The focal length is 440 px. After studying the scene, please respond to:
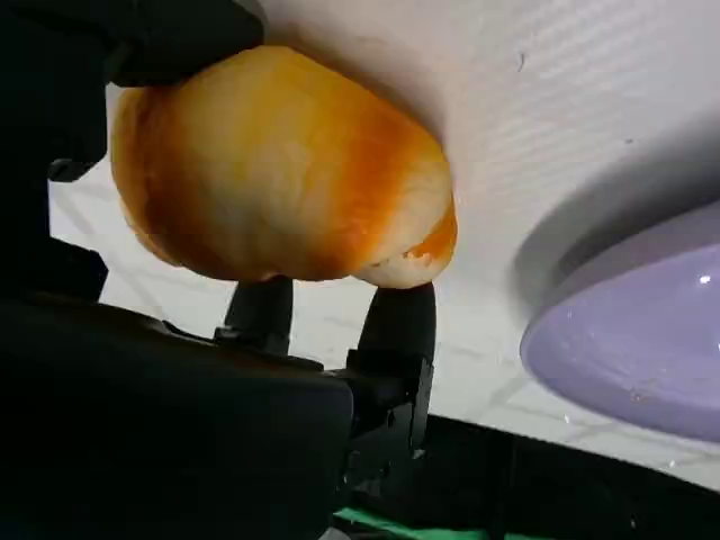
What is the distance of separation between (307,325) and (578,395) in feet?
0.55

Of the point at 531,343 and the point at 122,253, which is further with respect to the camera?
the point at 122,253

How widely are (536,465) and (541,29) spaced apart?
799mm

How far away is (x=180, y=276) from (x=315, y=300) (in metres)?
0.09

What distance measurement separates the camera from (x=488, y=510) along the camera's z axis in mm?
708

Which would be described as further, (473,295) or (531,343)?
(473,295)

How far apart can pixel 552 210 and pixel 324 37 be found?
0.09 meters

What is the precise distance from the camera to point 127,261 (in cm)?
27.5

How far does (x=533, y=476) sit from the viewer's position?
2.421 ft

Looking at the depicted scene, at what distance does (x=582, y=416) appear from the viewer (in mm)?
327

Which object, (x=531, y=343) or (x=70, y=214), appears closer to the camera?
(x=531, y=343)

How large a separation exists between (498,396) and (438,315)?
13.9 cm

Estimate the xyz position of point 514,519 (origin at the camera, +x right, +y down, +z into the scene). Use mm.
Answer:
(251, 399, 709)

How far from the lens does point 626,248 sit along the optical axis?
0.392 ft

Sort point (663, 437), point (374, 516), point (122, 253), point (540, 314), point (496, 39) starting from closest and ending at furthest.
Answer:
point (496, 39) → point (540, 314) → point (122, 253) → point (663, 437) → point (374, 516)

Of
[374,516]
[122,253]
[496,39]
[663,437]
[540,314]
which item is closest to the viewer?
[496,39]

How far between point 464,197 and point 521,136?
1.22 inches

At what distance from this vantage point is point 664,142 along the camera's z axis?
109 mm

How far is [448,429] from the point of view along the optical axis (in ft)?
2.50

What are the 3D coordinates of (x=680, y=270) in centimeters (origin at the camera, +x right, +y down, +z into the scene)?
(10.7, -0.1, 14.6)

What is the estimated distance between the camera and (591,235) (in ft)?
0.48

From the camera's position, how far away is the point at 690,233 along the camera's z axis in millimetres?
101

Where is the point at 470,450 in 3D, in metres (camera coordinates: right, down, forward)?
(0.188, 0.301, 0.747)
